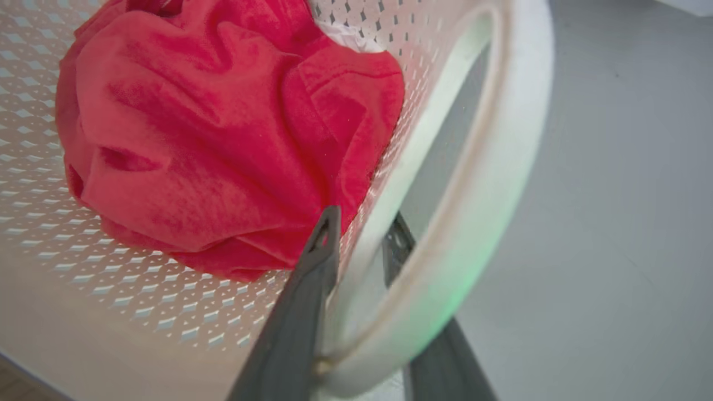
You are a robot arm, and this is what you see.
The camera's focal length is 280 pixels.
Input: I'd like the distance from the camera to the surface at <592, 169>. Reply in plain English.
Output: 0.230 m from the camera.
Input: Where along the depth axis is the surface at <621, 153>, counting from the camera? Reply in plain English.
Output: It's 0.228 m away.
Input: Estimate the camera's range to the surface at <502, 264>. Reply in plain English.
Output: Depth: 0.232 m.
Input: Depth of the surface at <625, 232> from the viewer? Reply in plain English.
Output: Estimated at 0.228 m.
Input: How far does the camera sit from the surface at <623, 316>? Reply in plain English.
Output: Roughly 0.224 m from the viewpoint.
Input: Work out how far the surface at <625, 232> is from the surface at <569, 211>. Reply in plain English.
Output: 0.052 m or so.
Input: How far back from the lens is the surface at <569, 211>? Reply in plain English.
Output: 0.232 m.
